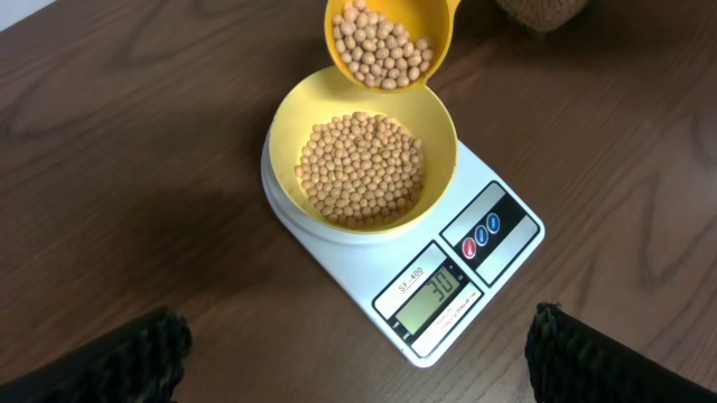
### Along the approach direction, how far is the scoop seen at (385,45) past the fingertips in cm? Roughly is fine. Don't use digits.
fifteen centimetres

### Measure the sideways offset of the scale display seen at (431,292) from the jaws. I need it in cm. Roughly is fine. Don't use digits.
five centimetres right

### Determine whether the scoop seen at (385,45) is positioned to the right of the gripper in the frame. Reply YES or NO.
YES

